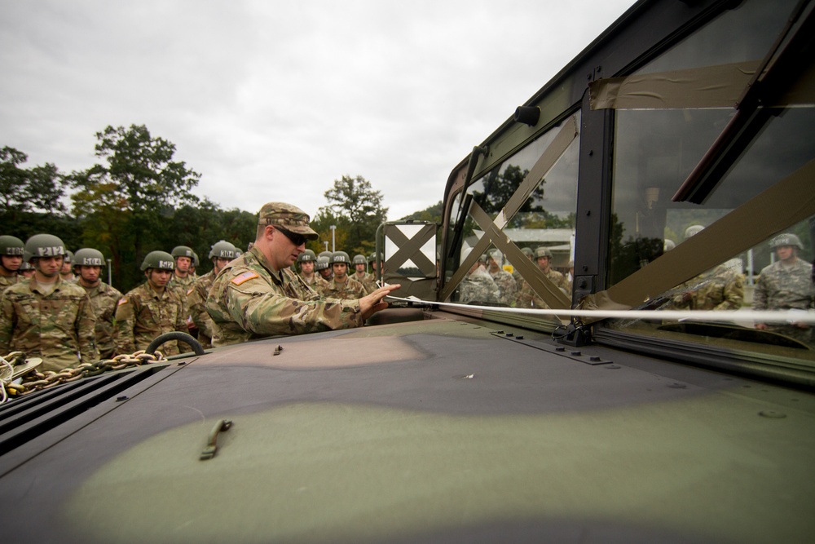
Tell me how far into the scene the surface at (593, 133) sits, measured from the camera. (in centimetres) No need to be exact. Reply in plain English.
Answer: Measured from the camera, the surface at (593, 133) is 146 cm away.
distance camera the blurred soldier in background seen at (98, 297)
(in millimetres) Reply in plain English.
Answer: In camera coordinates, the blurred soldier in background seen at (98, 297) has a depth of 3989 mm.
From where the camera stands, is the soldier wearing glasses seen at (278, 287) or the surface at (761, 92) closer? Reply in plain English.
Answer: Comparing how far the soldier wearing glasses seen at (278, 287) and the surface at (761, 92) are from the camera, the nearer is the surface at (761, 92).
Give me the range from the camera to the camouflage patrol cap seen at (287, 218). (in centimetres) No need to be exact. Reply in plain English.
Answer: The camouflage patrol cap seen at (287, 218) lies at roughly 213 cm from the camera.
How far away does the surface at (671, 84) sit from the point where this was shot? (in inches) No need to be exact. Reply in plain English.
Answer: The depth of the surface at (671, 84) is 50 in.
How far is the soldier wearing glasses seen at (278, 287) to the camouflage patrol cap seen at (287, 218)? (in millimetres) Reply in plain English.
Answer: The 3D distance between the soldier wearing glasses seen at (278, 287) and the camouflage patrol cap seen at (287, 218) comes to 291 mm.
